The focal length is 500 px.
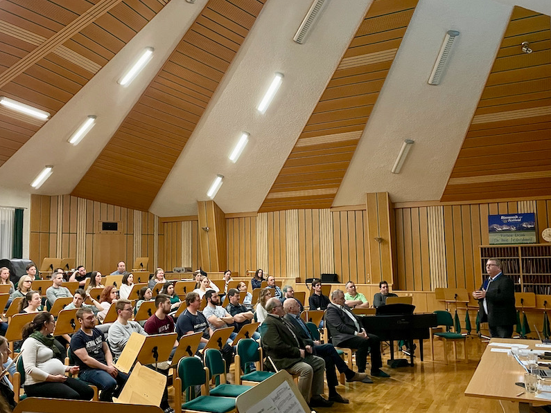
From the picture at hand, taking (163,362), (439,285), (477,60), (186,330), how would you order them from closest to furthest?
1. (163,362)
2. (186,330)
3. (477,60)
4. (439,285)

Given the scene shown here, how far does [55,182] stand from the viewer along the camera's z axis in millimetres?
13233

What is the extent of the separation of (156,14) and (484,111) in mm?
6569

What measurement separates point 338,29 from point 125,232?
9.66m

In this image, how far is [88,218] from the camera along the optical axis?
48.7 feet

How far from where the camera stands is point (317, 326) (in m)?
8.19

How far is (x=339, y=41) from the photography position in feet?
31.0

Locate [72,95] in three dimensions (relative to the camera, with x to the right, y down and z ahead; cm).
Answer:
(-381, -208, 938)

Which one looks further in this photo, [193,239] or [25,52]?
[193,239]

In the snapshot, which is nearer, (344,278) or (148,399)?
(148,399)

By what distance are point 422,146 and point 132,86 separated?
6.39 m

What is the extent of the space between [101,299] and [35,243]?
7277 mm

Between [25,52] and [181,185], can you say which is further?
[181,185]

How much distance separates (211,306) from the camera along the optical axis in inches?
279

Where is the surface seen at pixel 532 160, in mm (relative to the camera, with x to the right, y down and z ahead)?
(5582, -1006, 11172)

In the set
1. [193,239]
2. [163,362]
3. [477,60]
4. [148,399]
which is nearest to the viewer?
[148,399]

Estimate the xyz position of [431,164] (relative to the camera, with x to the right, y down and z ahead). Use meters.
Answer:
(3.67, -0.98, 12.03)

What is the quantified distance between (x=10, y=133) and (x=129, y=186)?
4.51 meters

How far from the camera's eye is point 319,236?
14318mm

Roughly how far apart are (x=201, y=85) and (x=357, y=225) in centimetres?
592

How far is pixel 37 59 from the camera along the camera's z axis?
317 inches

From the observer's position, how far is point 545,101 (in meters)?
9.68

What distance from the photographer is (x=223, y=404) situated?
4044mm
